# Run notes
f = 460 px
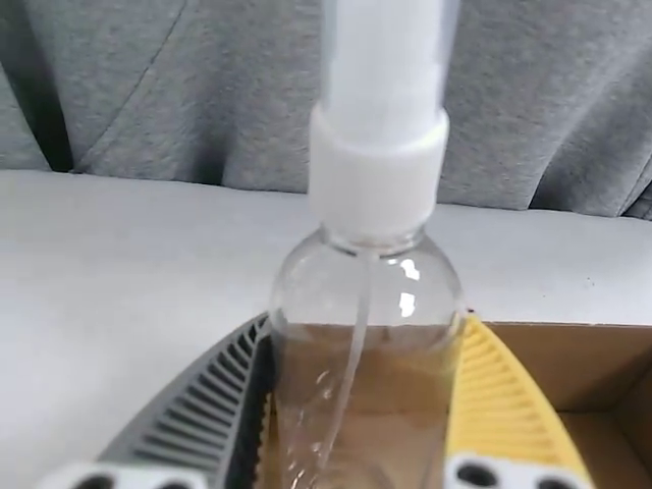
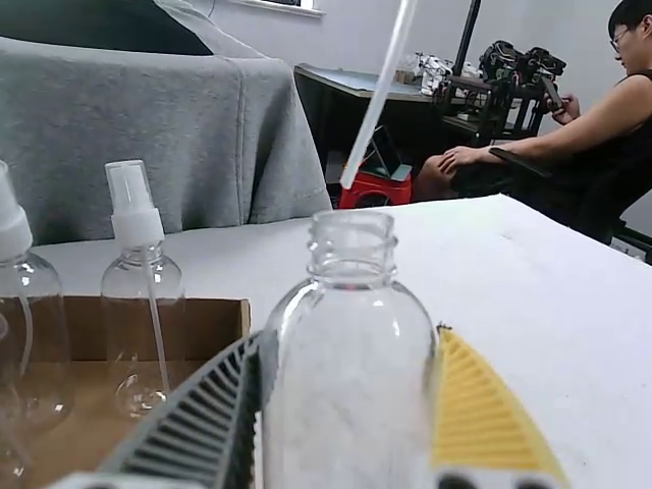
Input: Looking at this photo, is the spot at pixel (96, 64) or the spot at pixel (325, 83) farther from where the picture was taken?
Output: spot at pixel (325, 83)
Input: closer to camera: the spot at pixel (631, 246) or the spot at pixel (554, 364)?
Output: spot at pixel (554, 364)
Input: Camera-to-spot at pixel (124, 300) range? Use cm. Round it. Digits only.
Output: 25
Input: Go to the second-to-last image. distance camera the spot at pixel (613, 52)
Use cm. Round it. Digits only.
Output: 29
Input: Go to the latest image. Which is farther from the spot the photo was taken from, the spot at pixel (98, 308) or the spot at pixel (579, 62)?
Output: spot at pixel (579, 62)
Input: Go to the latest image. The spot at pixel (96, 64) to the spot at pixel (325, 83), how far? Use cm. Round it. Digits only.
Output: 157
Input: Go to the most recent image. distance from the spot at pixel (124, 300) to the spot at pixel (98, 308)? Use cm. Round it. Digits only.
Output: 7
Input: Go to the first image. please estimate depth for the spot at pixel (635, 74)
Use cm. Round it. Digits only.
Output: 30
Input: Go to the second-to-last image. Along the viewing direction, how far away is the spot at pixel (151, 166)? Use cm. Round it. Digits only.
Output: 35
